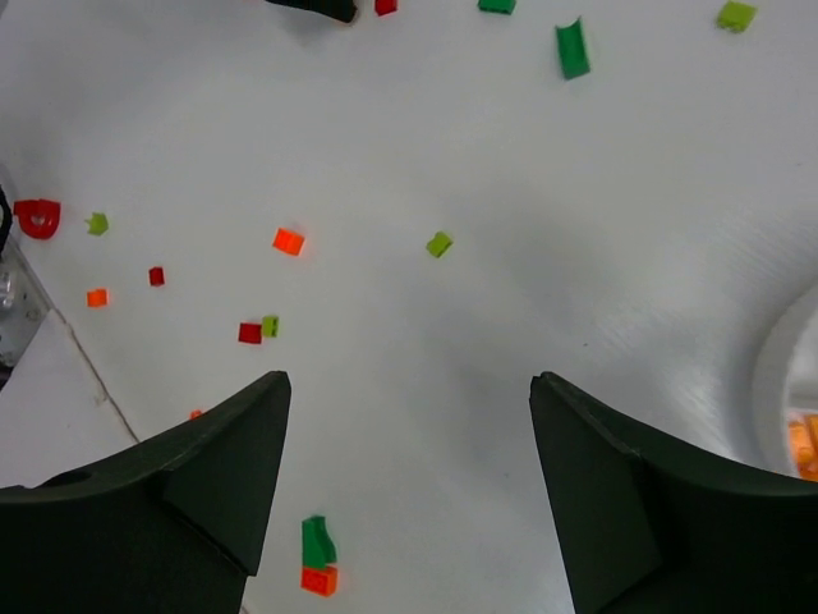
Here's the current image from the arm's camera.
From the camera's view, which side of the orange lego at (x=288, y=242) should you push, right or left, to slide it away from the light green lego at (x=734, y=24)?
right
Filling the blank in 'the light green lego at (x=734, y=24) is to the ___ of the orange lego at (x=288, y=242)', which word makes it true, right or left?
right
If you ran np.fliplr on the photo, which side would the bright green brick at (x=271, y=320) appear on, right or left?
right
